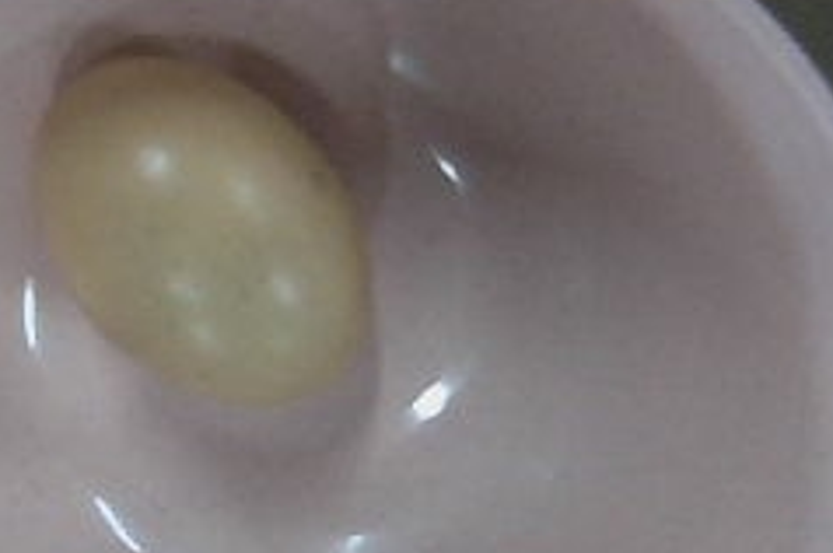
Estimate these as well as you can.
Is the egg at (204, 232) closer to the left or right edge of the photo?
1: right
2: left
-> 2: left
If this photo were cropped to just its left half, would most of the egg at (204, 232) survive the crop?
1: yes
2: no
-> 1: yes
